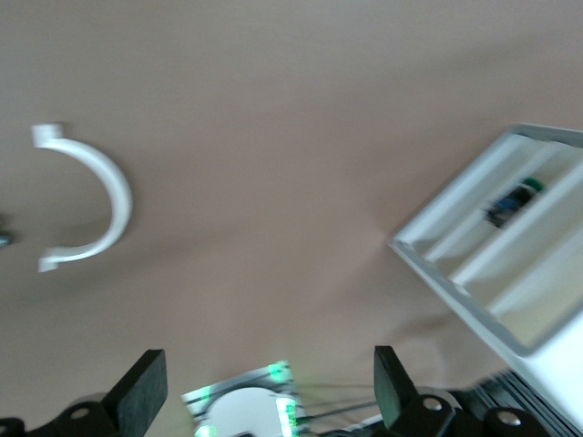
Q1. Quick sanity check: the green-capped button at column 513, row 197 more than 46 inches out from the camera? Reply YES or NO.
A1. NO.

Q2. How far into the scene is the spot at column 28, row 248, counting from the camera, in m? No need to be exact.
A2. About 0.47 metres.

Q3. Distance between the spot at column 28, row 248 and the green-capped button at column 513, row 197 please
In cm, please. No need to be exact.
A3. About 67 centimetres.

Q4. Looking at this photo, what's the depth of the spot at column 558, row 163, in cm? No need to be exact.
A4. About 49 centimetres.

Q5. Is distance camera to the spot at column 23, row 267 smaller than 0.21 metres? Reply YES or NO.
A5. NO.

